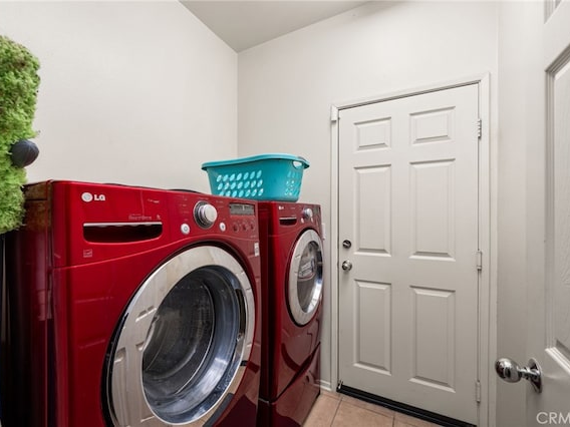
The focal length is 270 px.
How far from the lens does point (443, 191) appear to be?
62.3 inches

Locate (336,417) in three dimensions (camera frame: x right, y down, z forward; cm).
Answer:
(31, 122, 160)

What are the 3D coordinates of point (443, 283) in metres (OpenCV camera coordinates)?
(0.92, 0.41, 1.58)

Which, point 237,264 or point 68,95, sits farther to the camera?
point 68,95

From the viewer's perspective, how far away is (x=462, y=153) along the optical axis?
1534 mm

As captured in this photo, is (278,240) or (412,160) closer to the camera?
(278,240)

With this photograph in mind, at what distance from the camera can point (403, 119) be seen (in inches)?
65.4

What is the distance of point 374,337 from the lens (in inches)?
68.6

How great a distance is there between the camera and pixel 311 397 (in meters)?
1.65

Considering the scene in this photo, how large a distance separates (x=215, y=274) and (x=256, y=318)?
0.87ft

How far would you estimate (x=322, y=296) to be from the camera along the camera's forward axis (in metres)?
1.82

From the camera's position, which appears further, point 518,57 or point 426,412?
point 426,412

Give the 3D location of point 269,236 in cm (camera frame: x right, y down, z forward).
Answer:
(-7, 10, 121)

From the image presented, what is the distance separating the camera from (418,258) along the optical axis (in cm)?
164

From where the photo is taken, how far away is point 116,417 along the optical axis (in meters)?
0.59

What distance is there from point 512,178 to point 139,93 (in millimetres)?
1884

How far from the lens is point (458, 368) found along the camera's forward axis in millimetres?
1548

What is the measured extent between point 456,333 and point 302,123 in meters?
1.65

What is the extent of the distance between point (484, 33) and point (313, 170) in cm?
120

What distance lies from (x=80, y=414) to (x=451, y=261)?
5.64ft

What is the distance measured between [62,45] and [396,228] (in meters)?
1.92

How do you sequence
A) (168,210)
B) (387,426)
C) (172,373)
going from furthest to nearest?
(387,426), (172,373), (168,210)

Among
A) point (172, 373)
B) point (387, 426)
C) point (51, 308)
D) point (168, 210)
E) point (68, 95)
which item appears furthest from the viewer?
point (387, 426)
